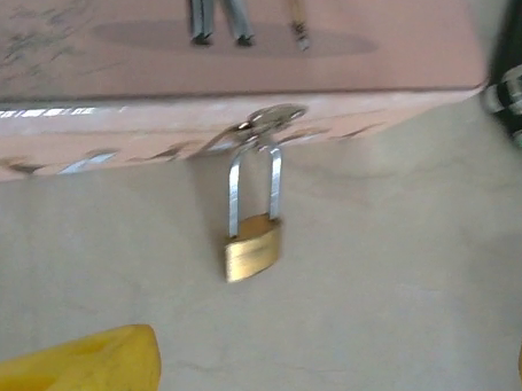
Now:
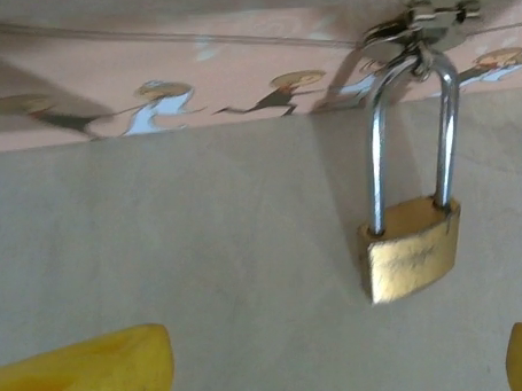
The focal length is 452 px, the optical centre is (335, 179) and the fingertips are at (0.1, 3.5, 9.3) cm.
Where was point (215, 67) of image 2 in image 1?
[138, 141]
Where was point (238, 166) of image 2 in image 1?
[137, 195]
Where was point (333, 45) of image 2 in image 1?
[209, 131]
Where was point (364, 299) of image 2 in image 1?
[222, 280]
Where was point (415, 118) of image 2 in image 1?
[256, 163]
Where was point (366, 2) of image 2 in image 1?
[230, 120]
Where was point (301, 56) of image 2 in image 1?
[190, 136]
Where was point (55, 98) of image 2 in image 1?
[34, 158]
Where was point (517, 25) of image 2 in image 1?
[312, 122]
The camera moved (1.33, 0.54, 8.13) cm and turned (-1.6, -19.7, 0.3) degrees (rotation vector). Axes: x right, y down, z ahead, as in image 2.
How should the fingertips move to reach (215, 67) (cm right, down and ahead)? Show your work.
Same point in image 1: (138, 141)
Lens distortion: small
With the camera's turn undone = (138, 141) rotated by (1.6, 19.7, -0.3) degrees = (304, 132)
Parallax in x = 304 - 215 = 89 px
Pixels from centre = 304 - 335 = -31 px
Depth = (focal length * move right - pixels from centre * move ahead) / parallax = (452 * 1.33 - (-31) * 8.13) / 89 = (601.16 - (-252.03)) / 89 = 853.19 / 89 = 9.6 cm
Right of the camera = (x - centre x) * depth / focal length = (215 - 335) * 9.6 / 452 = -2.5 cm
Down from the camera = (y - centre y) * depth / focal length = (67 - 179) * 9.6 / 452 = -2.4 cm
Offset = (right, down, depth) - fingertips = (-2.5, -2.4, 9.6) - (0.1, 3.5, 9.3) = (-2.6, -5.9, 0.3) cm
Between the fingers? no
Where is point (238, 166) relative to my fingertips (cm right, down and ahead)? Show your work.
Same point in image 1: (137, 195)
Lens distortion: small
With the camera's turn undone = (137, 195) rotated by (1.6, 19.7, -0.3) degrees = (304, 182)
Parallax in x = 304 - 238 = 66 px
Pixels from centre = 304 - 335 = -31 px
Depth = (focal length * move right - pixels from centre * move ahead) / parallax = (452 * 1.33 - (-31) * 8.13) / 66 = (601.16 - (-252.03)) / 66 = 853.19 / 66 = 12.9 cm
Right of the camera = (x - centre x) * depth / focal length = (238 - 335) * 12.9 / 452 = -2.8 cm
Down from the camera = (y - centre y) * depth / focal length = (166 - 179) * 12.9 / 452 = -0.4 cm
Offset = (right, down, depth) - fingertips = (-2.8, -0.4, 12.9) - (0.1, 3.5, 9.3) = (-2.9, -3.9, 3.6) cm
Between the fingers? no
